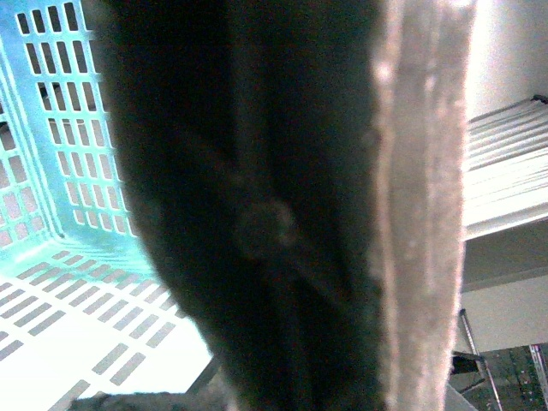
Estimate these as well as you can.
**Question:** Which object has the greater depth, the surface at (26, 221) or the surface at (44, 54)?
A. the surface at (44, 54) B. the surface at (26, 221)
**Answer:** B

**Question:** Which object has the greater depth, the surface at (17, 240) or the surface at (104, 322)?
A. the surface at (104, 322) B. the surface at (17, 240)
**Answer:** B

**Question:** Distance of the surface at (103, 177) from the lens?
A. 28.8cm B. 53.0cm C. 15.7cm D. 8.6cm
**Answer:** A

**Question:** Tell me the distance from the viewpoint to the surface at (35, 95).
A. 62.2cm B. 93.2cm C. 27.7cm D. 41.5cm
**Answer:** C

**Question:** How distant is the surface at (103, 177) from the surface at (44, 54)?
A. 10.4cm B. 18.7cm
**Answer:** A

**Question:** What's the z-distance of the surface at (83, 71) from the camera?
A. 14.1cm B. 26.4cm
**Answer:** B

